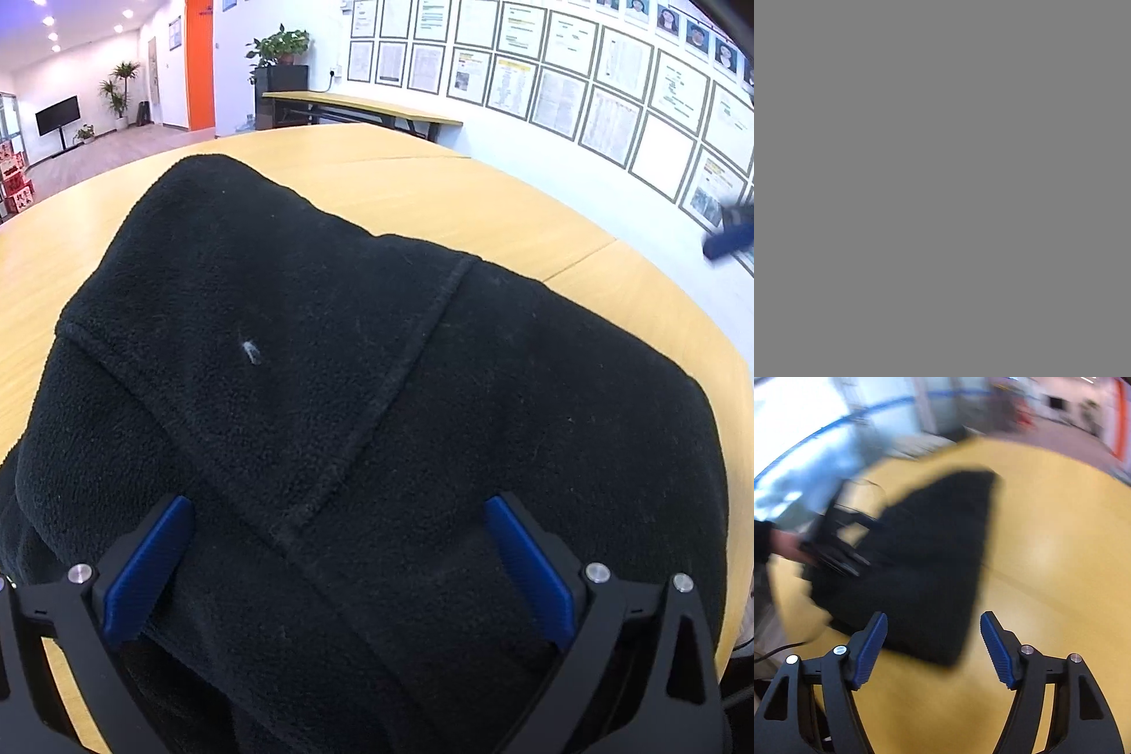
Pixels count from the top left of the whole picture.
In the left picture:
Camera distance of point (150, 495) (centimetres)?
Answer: ~9.8 cm
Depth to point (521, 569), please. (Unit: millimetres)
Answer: ~80 mm
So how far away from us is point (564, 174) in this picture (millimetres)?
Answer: ~1221 mm
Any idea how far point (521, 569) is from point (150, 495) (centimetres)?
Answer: ~11.9 cm
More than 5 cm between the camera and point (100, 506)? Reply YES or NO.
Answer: YES
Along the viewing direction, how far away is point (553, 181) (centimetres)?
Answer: ~126.8 cm
